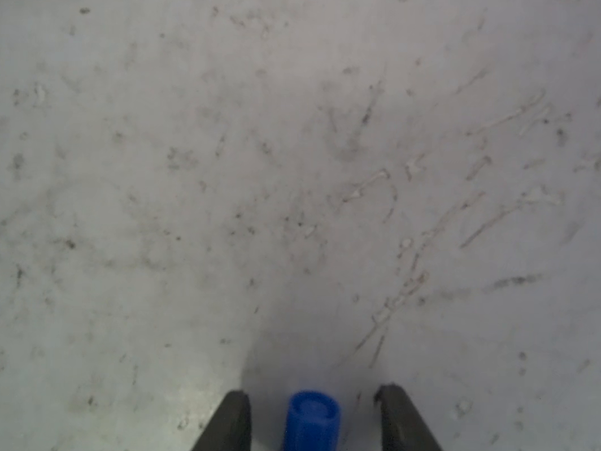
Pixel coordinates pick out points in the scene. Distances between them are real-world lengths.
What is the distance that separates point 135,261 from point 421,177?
2.95 inches

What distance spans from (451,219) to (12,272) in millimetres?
113

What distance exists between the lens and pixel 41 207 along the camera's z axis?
0.327ft

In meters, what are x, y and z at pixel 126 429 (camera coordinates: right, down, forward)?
(-0.046, 0.050, 0.107)

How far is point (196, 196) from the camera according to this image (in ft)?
0.317

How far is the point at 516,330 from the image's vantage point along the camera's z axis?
0.313ft

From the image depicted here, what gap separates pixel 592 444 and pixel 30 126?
16.0 centimetres

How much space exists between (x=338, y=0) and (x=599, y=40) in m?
0.062

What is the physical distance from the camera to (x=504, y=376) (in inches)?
3.82

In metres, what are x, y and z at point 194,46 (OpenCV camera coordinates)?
(-0.026, -0.041, 0.091)

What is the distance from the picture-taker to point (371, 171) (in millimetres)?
93

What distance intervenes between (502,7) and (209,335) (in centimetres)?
10.4

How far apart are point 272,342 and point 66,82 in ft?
0.264

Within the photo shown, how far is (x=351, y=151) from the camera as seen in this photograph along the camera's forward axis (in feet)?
0.303

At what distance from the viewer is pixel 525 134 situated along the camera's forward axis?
0.089 m

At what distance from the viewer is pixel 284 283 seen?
0.098m

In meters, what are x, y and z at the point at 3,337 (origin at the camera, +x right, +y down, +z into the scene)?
(-0.079, 0.027, 0.105)

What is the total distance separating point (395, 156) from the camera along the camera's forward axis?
9.2cm
